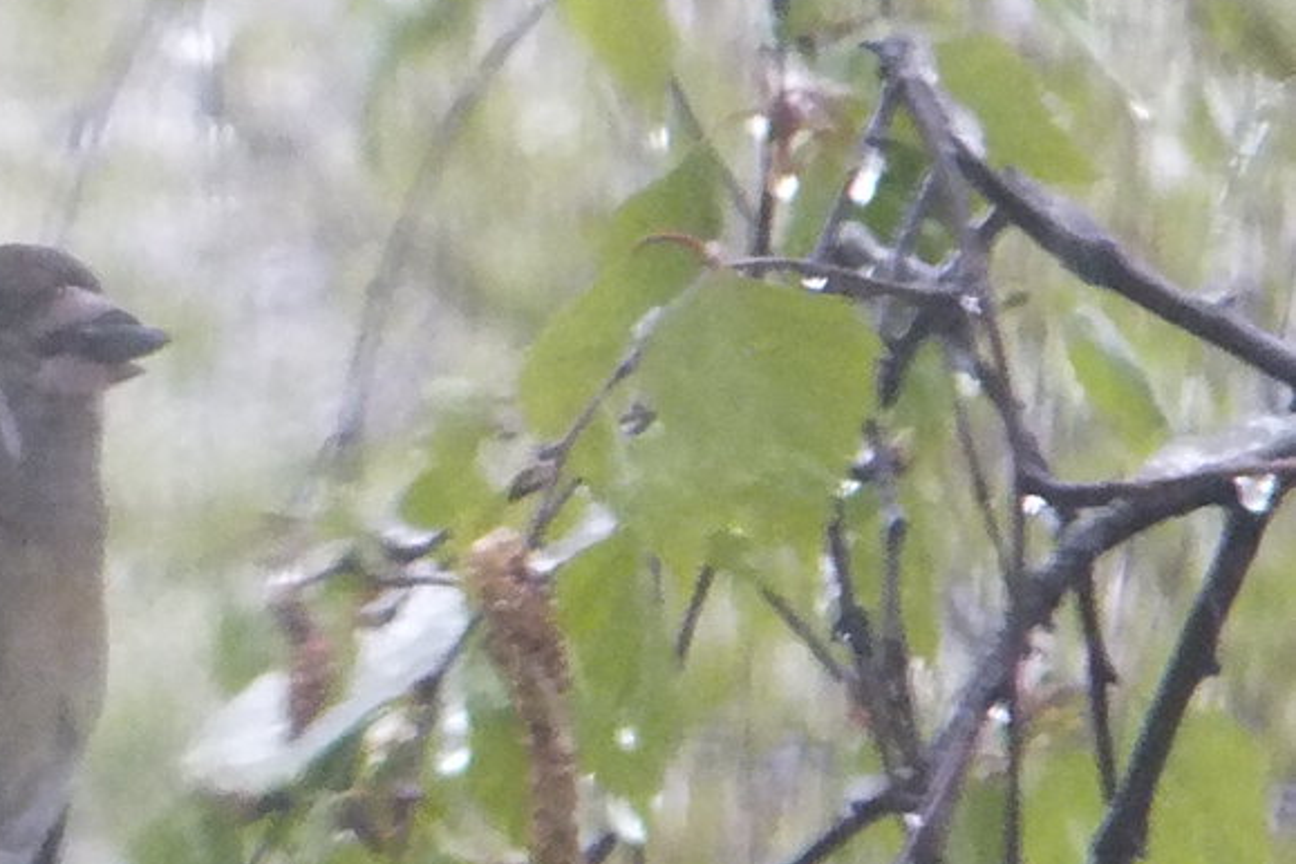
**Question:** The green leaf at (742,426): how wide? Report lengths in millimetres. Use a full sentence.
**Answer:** The estimated width of the green leaf at (742,426) is 33 mm.

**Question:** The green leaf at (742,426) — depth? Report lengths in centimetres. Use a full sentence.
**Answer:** The camera is separated from the green leaf at (742,426) by 43.7 cm.

